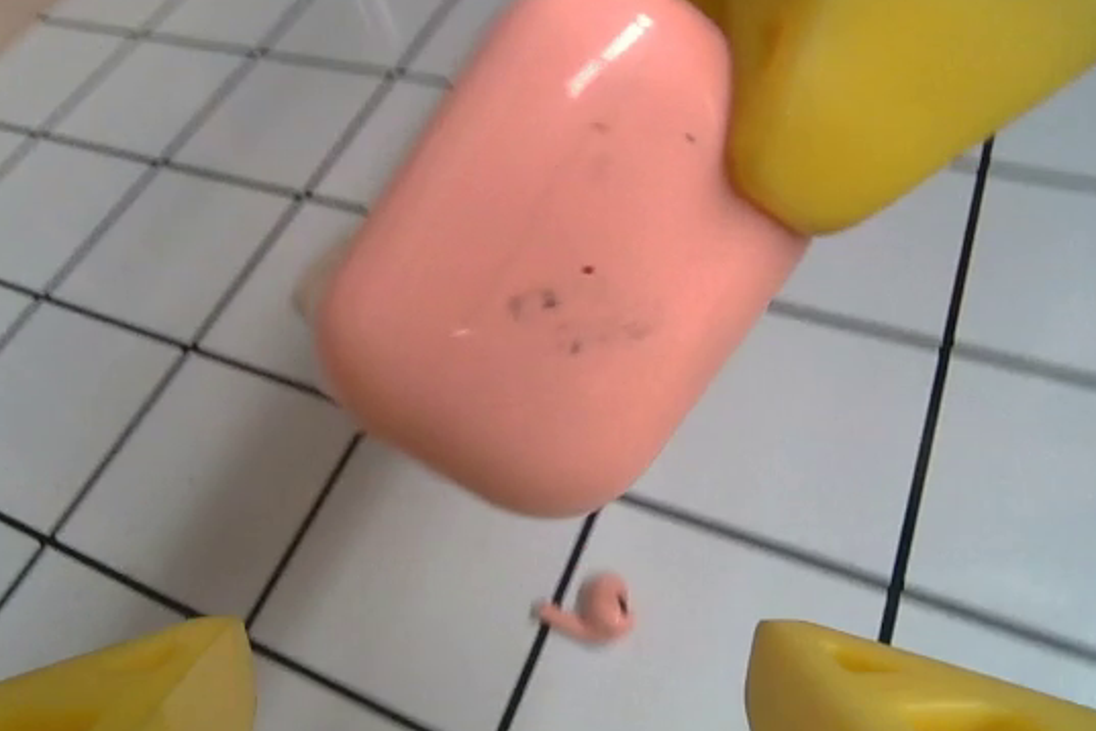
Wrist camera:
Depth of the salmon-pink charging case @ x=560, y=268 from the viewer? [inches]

About 3.3in.

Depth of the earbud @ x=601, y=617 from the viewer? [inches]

About 10.3in.

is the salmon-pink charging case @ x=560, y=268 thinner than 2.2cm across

No.

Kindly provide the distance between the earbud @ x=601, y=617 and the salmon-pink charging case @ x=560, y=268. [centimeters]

Around 20.1cm.

